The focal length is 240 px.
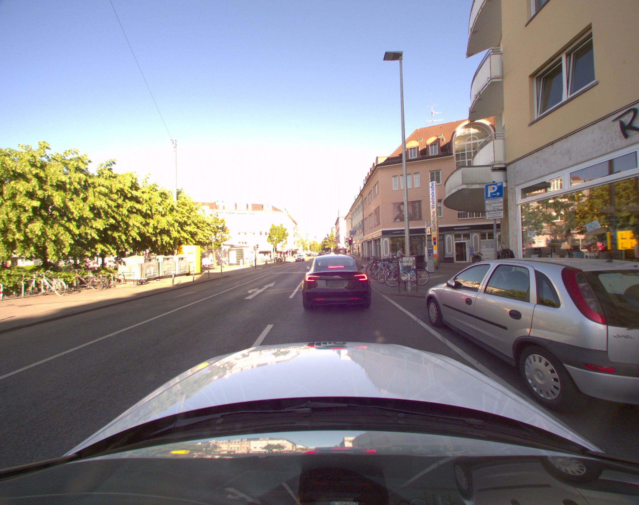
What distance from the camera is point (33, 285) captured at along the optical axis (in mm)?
10338

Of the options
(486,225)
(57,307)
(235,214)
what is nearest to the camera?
(57,307)

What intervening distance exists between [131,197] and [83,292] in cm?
625

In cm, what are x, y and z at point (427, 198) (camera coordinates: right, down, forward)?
(1110, -563, 2571)

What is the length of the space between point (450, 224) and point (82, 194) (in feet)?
92.5

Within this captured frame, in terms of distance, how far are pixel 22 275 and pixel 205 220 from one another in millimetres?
12980

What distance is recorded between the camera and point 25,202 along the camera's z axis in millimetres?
9511

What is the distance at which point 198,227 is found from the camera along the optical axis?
22.8m

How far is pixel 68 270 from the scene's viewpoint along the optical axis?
1250cm

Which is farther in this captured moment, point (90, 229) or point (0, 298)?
point (90, 229)

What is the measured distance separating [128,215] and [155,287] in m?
5.19

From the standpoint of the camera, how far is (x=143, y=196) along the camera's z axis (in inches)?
597

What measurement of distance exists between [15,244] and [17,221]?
125 cm

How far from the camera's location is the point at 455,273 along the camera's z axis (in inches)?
165

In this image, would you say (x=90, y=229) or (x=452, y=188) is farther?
(x=90, y=229)

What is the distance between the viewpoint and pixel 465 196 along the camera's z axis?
10360mm

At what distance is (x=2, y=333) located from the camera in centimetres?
568

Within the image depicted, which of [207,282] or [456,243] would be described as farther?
[456,243]

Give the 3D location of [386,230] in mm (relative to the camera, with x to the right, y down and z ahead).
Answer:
(7116, -2305, 27107)

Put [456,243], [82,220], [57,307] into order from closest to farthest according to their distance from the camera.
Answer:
[57,307]
[82,220]
[456,243]

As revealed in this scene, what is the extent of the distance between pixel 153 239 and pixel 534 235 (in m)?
19.9

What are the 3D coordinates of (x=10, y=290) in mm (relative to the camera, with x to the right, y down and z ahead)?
(-12897, 1605, 9846)

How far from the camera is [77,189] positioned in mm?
12114
